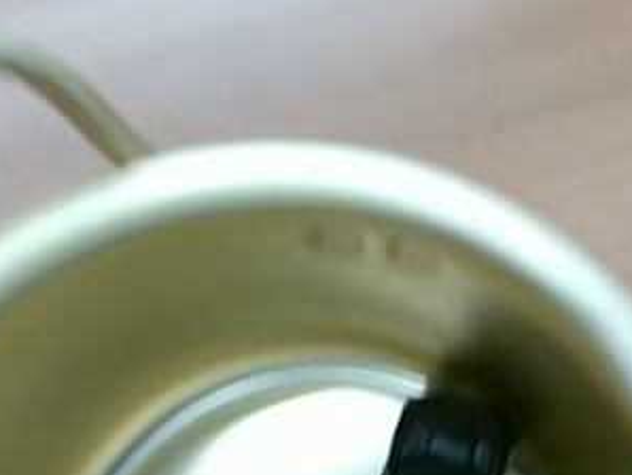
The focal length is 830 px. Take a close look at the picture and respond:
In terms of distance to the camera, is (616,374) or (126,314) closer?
(616,374)

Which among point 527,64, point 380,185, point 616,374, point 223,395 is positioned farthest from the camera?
point 527,64

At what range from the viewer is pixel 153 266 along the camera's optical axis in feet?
0.543

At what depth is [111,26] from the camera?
0.870 feet

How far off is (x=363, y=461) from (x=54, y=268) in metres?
0.086

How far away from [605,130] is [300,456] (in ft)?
0.404

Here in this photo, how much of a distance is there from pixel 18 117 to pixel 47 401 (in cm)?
10.7

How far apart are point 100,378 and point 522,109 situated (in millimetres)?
134

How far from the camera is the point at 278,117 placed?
24.3cm

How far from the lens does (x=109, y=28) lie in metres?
0.265

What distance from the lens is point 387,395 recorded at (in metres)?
0.202

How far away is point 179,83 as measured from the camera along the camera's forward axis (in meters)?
0.253

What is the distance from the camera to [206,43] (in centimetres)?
25.8

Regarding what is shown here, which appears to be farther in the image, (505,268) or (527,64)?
(527,64)

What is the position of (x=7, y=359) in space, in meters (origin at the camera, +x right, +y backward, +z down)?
(-0.056, -0.162, 0.023)

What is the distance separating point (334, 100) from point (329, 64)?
12mm

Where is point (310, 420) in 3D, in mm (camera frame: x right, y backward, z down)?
(-1, -202, 45)

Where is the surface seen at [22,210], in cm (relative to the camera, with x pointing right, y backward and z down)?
(-7.9, -24.3, -0.6)

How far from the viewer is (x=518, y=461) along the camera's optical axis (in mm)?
189

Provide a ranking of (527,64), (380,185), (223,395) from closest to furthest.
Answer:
(380,185)
(223,395)
(527,64)

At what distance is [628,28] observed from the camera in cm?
24.0

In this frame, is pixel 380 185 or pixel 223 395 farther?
pixel 223 395
